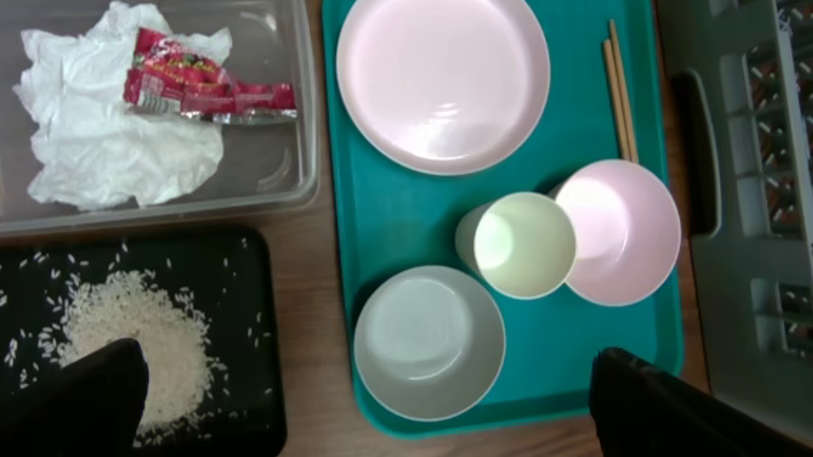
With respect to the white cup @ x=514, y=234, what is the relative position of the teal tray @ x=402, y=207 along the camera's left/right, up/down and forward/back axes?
Left: 97mm, up: 24mm, forward: 3mm.

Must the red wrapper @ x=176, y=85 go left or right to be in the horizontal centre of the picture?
Right.

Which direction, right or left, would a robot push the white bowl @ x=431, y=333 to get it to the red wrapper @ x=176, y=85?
Left.

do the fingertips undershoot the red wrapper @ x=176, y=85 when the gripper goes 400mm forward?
No.

